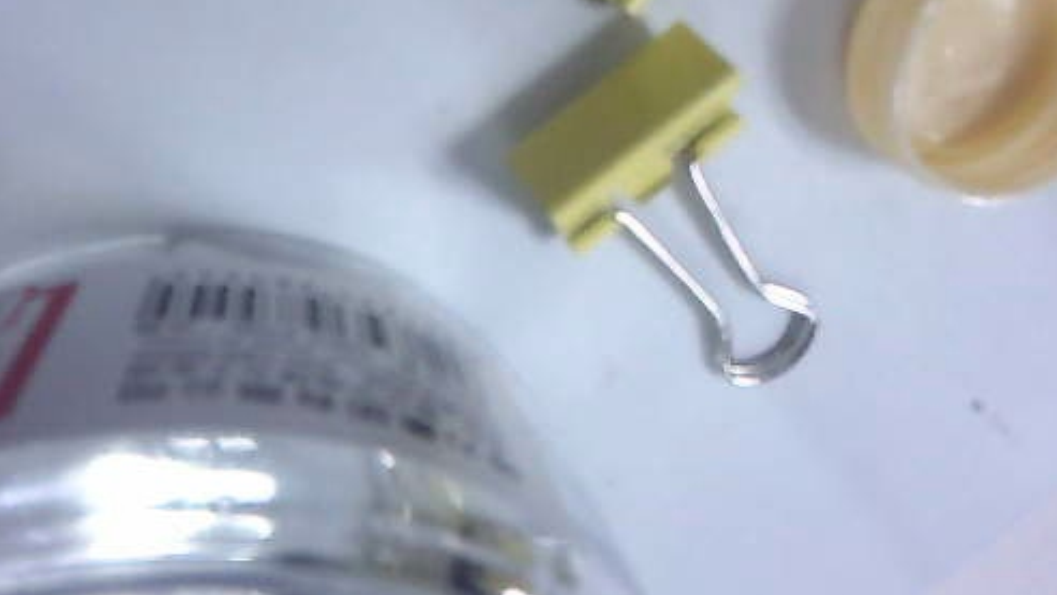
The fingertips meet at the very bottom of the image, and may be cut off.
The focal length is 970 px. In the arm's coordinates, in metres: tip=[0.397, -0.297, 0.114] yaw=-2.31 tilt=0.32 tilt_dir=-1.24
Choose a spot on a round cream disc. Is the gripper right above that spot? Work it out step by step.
Round cream disc: at (1002, 56)
Where the gripper would land: (372, 451)
Offset right in the image ≈ 0.076 m
Offset up in the image ≈ 0.050 m
Image right, in the arm's axes = (cos(yaw), sin(yaw)) = (cos(-2.31), sin(-2.31)) = (-0.674, -0.739)
Image up, in the arm's axes = (-sin(yaw), cos(yaw)) = (0.739, -0.674)
Move = offset right × image right + offset up × image up = 0.076 × (-0.674, -0.739) + 0.050 × (0.739, -0.674) = (-0.014, -0.090) m
Goal = tip + move = (0.397, -0.297) + (-0.014, -0.090) = (0.383, -0.387) m
Distance to move = √((-0.014)² + (-0.090)²) = 0.091 m
Lined up (within 0.02 m)? 0.091 ≥ 0.02, so no
